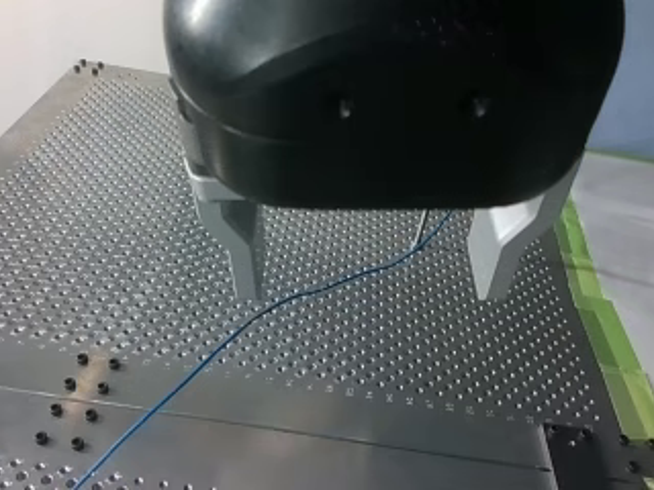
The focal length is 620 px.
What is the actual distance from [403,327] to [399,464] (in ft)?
0.577

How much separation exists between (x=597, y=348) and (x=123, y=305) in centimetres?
52.8

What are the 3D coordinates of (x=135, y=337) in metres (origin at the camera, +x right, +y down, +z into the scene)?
(-0.192, 0.093, 0.619)

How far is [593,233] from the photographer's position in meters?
0.909

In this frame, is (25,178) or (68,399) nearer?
(68,399)

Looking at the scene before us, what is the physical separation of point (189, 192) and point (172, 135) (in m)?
0.155

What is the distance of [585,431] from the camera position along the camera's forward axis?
0.603m

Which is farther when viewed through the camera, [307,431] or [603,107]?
[603,107]

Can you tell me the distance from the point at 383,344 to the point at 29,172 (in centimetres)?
51.8

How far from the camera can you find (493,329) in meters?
0.708

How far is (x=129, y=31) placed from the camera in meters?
1.536

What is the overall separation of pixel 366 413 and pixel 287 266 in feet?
0.733

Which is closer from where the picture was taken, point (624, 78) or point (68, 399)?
point (68, 399)

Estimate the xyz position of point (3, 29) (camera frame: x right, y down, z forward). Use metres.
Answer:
(-0.802, -0.533, 1.553)

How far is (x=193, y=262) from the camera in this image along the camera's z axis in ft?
2.375

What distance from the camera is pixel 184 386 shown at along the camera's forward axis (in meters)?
0.579

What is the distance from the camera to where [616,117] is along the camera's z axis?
1280 mm

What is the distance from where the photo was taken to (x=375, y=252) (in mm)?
790

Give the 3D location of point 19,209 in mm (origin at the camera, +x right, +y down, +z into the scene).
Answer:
(-372, -43, 753)

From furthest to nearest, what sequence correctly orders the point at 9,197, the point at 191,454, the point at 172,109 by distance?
the point at 172,109 > the point at 9,197 > the point at 191,454

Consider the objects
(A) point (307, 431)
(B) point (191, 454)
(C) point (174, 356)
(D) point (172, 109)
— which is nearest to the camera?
(B) point (191, 454)

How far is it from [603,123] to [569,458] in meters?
0.895

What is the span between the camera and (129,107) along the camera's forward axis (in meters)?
1.005
